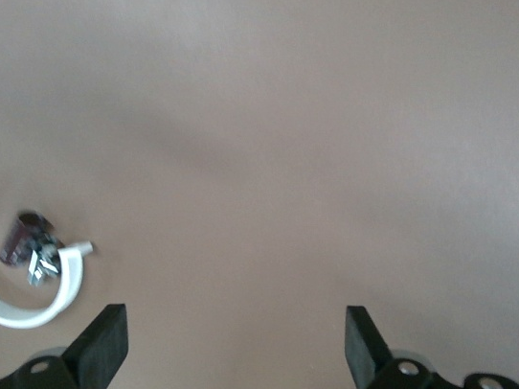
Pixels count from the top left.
How far ahead of the fingertips, along the gripper's axis, is the white curved strip at [14, 318]?
=> 27.2cm in the pointing direction.
Lateral offset, tool tip to the white curved strip at [14, 318]?
=> 28.7cm left.
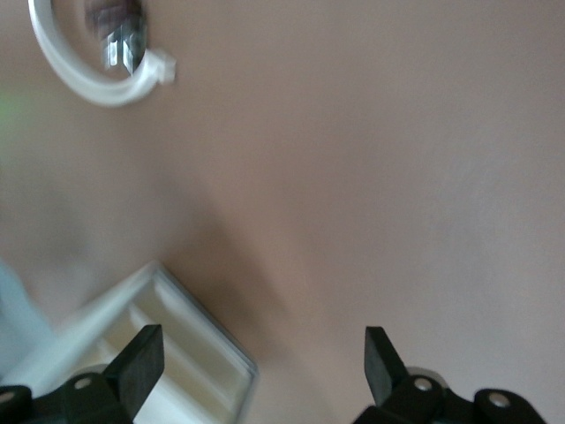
How far ahead of the fingertips, along the gripper's axis, is the drawer at [177, 344]?
=> 37.3cm in the pointing direction.
Lateral offset, tool tip to the drawer at [177, 344]?
=> 16.6cm left.
